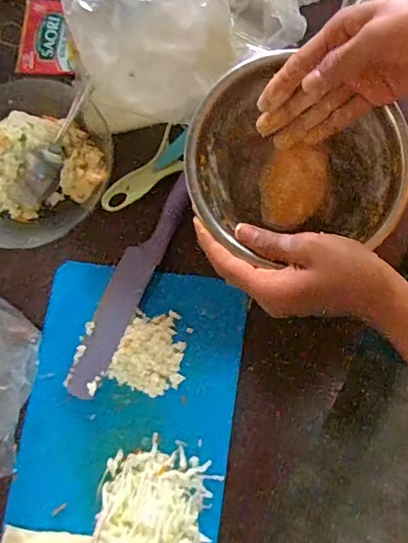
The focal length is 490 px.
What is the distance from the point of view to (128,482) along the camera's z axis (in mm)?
487

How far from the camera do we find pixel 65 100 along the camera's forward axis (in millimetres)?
518

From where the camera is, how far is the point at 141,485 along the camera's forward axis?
48.4 cm

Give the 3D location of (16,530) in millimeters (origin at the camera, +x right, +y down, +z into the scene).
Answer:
(-153, 215, 512)

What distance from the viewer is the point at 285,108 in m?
0.363

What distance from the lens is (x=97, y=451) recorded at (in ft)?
1.666

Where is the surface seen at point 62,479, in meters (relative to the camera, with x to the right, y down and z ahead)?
(-0.118, 0.177, 0.510)

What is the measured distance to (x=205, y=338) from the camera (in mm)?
499

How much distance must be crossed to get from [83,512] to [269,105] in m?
0.392

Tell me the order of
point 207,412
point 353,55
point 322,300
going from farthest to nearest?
point 207,412 > point 322,300 > point 353,55

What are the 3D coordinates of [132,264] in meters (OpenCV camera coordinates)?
(-0.066, -0.012, 0.514)

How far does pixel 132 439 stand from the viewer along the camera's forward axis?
0.504 metres

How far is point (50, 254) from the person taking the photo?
52.2 cm

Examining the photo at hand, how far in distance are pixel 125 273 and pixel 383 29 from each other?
333 mm

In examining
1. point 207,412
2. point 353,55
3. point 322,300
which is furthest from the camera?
point 207,412

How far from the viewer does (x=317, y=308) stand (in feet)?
1.220

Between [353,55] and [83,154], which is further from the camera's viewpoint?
[83,154]

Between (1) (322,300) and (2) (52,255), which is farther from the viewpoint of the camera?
(2) (52,255)

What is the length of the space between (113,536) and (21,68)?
460 millimetres

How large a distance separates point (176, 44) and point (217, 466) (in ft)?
1.244

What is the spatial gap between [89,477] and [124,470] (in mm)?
35

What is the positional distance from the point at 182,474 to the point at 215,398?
6.7 cm

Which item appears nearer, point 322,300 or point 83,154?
point 322,300
